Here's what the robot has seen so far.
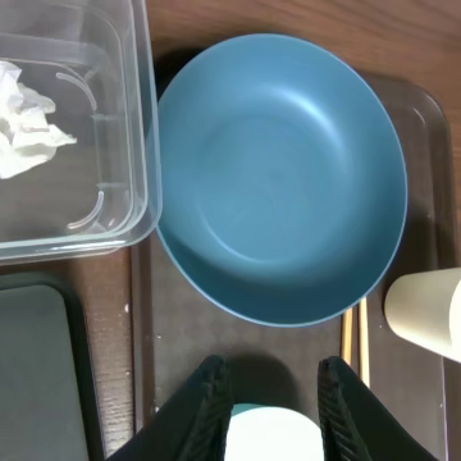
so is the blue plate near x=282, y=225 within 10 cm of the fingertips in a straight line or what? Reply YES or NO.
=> NO
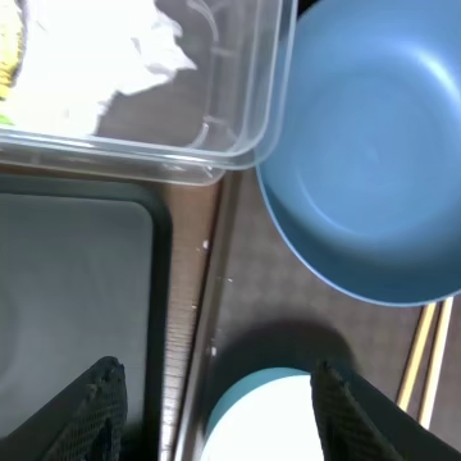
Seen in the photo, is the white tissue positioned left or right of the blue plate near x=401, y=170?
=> left
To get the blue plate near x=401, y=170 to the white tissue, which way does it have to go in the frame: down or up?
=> up
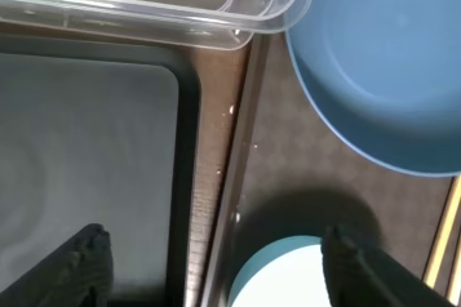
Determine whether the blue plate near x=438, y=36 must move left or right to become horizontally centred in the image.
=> left
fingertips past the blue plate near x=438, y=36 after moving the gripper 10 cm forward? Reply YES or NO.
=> NO
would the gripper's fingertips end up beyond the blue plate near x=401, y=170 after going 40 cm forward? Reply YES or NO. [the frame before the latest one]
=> YES
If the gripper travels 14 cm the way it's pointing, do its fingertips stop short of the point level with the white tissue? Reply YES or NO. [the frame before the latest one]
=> YES
